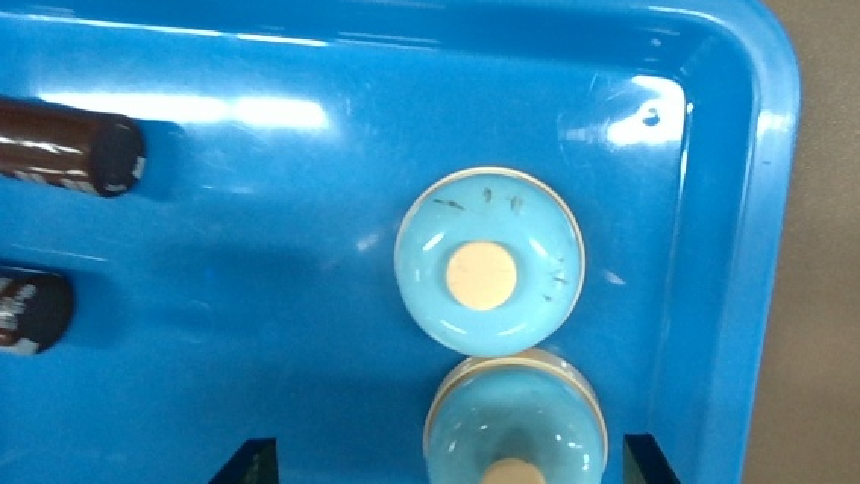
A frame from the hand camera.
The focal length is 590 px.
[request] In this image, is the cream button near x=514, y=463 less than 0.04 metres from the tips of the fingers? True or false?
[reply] true
